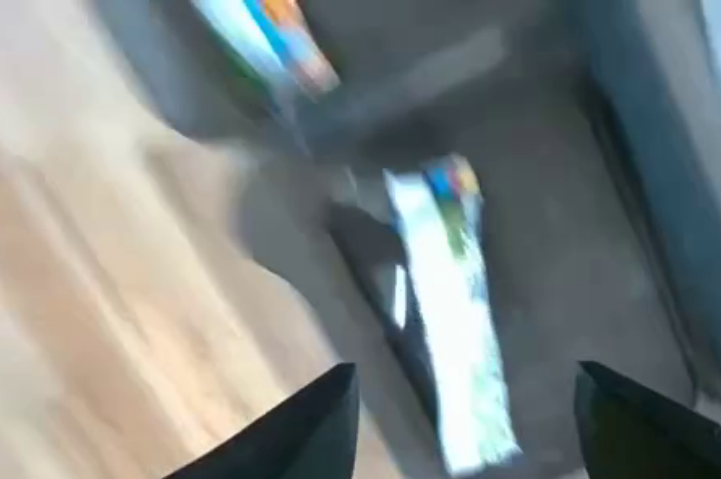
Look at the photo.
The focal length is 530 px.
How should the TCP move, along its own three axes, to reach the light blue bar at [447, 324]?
0.002 m to the right, then 0.030 m down, then 0.099 m forward

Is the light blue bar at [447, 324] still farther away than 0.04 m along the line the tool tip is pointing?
Yes

